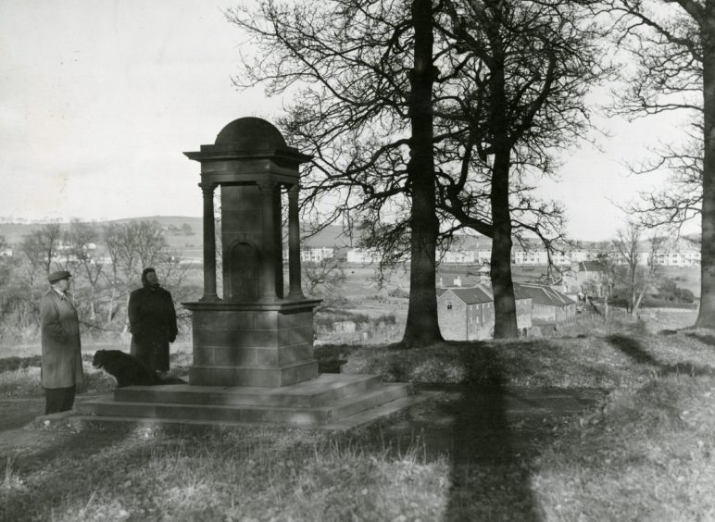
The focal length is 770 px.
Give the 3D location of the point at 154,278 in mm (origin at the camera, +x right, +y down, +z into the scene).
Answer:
(-3364, 284, 12789)

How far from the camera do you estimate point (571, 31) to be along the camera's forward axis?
16234 mm

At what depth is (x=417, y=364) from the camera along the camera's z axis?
14.4m

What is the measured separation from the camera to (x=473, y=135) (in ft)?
51.6

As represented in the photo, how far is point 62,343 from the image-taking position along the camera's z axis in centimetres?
1064

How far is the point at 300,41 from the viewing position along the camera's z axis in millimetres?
16422

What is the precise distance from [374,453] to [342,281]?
126 feet

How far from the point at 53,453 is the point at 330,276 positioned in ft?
121

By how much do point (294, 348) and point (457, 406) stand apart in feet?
8.40

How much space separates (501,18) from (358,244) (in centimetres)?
748

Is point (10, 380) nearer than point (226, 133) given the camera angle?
No

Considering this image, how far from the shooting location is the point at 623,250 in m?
71.9

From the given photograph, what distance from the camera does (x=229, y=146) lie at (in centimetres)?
1154

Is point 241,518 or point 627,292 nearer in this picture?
point 241,518

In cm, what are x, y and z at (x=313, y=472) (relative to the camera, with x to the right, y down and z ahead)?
(-39, 187, 684)

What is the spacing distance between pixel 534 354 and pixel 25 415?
888 cm

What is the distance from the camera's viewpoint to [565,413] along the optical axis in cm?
1042

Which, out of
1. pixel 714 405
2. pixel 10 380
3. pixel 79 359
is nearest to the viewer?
pixel 714 405

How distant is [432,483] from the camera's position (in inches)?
253

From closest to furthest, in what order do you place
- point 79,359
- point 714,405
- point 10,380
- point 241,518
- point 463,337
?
point 241,518 < point 714,405 < point 79,359 < point 10,380 < point 463,337

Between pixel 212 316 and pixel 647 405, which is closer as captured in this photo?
pixel 647 405

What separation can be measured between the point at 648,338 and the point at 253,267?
915cm

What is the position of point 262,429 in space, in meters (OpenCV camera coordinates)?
(-1.16, 2.07, 9.45)
